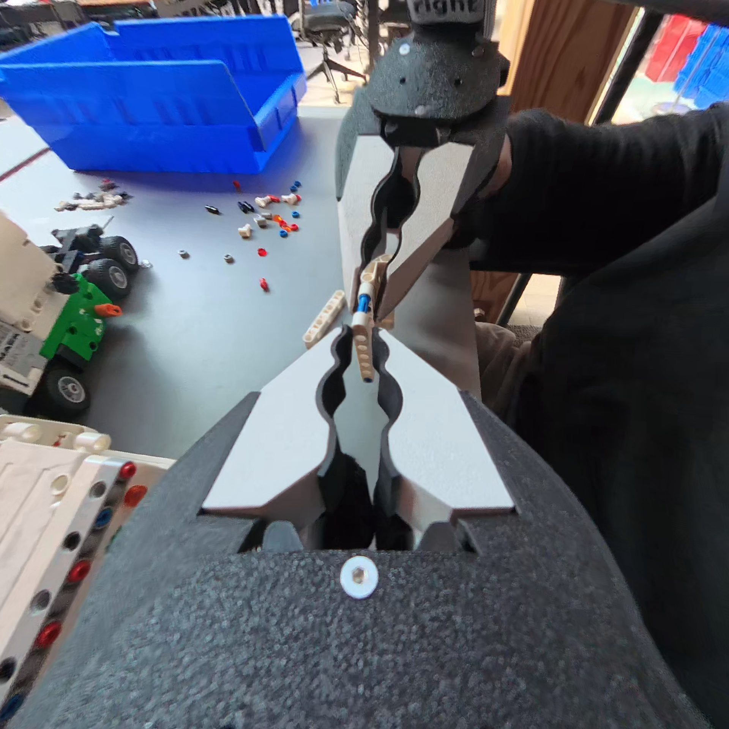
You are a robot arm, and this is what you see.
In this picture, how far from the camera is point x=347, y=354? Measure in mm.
About 126 mm
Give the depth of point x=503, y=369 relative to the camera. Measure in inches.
About 13.6 in
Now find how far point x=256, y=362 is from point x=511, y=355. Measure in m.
About 0.294 m
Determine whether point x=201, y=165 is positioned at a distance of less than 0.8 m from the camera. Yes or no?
Yes
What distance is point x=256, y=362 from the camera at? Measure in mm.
About 217 mm
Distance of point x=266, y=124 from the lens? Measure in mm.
About 344 mm
